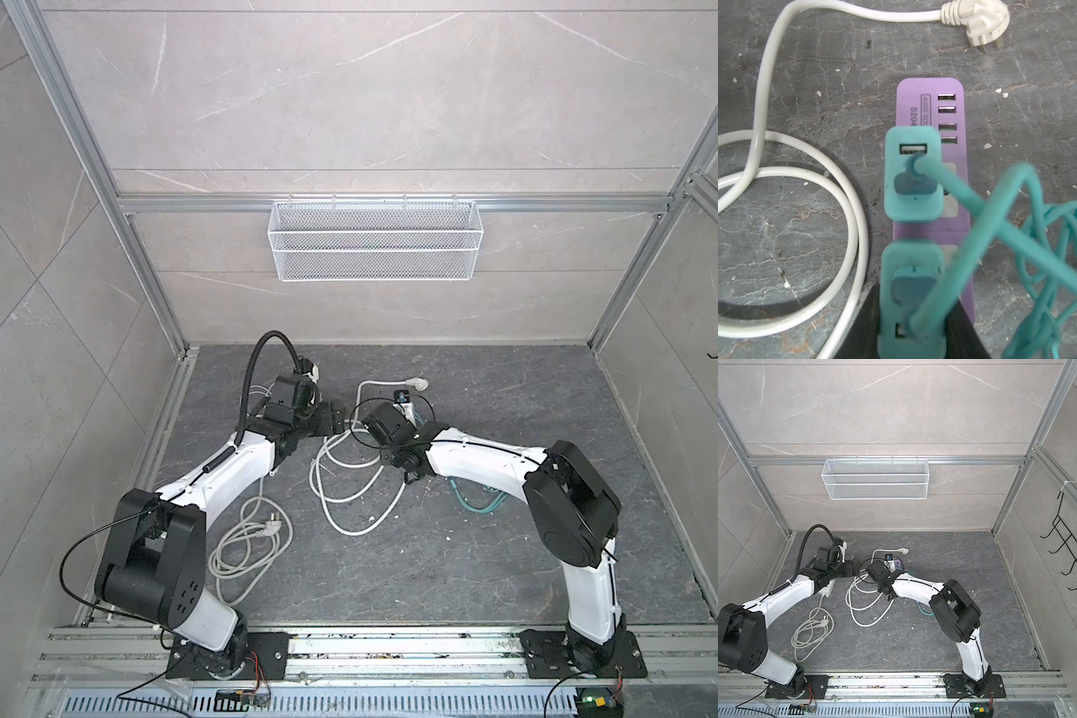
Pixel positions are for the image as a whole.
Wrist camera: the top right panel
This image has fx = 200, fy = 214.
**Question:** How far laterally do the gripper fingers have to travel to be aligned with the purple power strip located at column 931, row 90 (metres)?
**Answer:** right 0.015 metres

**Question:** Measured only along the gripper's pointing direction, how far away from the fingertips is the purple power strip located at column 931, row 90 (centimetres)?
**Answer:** about 9.6 centimetres

